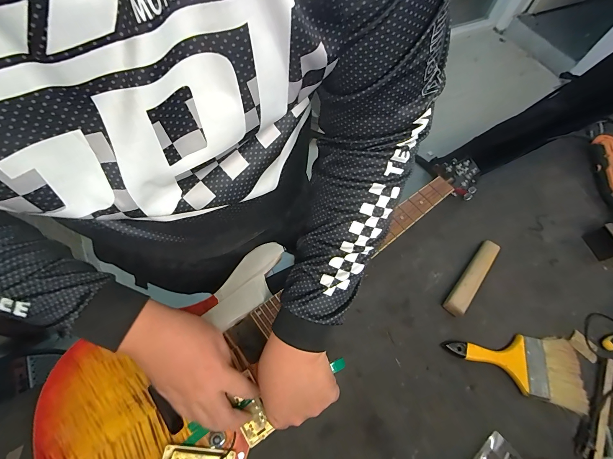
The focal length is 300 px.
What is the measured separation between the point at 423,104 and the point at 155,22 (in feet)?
0.69

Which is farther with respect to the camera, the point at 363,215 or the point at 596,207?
the point at 596,207

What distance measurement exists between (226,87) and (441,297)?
1.790 feet

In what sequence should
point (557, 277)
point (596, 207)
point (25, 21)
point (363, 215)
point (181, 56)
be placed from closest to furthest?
point (25, 21) < point (181, 56) < point (363, 215) < point (557, 277) < point (596, 207)

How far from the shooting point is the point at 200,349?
0.35m

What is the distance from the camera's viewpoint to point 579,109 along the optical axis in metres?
1.08

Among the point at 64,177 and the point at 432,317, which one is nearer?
the point at 64,177

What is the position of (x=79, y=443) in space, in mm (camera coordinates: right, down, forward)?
(-307, 290, 401)

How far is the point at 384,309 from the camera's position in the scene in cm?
55.7

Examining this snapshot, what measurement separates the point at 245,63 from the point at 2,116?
13.3 centimetres

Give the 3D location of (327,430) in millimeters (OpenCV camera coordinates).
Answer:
(33, 313, 461)

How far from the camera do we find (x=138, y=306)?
1.112 feet

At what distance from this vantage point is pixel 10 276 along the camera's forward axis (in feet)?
0.93

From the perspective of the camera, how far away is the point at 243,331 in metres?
0.49

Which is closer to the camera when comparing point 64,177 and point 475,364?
point 64,177

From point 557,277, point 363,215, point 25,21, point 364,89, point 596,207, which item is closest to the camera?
point 25,21

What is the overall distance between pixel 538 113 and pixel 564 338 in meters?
1.07

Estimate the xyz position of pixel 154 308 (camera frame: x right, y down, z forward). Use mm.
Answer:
(-178, 92, 347)

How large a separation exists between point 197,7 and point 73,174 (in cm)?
13.3

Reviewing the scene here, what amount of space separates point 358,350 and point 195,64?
488 mm

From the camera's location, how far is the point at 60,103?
0.551ft

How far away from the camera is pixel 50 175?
18.9cm

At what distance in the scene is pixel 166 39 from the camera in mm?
157
